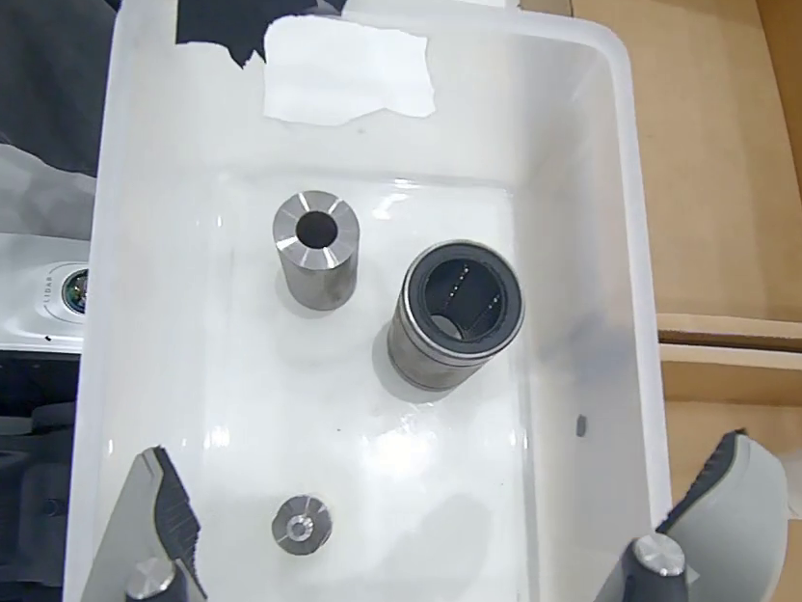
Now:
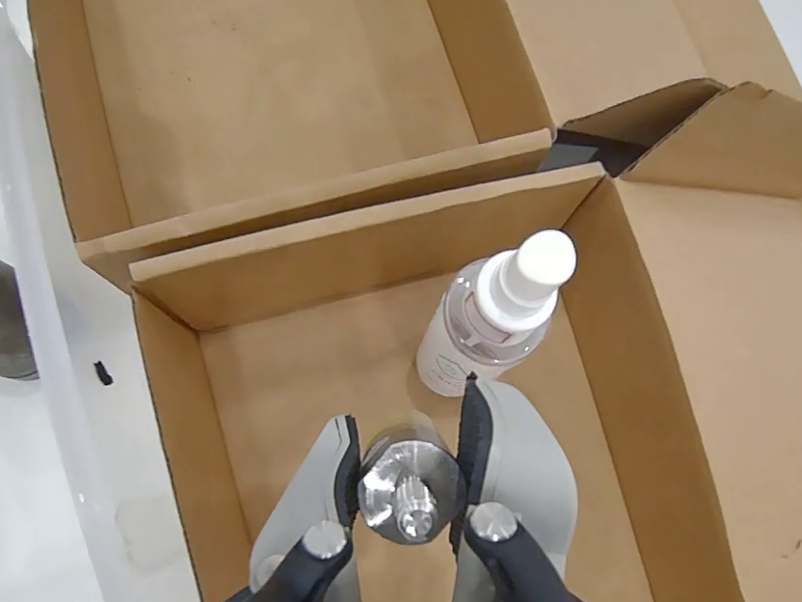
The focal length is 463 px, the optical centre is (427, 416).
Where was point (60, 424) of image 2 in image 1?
[656, 487]
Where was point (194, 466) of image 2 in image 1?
hidden
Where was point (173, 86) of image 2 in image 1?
hidden
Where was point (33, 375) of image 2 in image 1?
[435, 389]
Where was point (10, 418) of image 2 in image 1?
[394, 420]
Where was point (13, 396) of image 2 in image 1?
[403, 400]
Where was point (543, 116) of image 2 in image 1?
out of view
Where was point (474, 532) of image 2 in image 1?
on the gripper
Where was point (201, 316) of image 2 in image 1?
hidden
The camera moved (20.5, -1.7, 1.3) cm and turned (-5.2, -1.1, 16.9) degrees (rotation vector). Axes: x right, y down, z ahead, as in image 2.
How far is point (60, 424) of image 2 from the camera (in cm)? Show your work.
Match in image 1: (656, 487)
Lens distortion: too large to triangulate
Depth by eye ~ 14.6 cm
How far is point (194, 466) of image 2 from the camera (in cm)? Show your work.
Match in image 1: hidden, so can't triangulate
Depth by eye ~ 19.5 cm
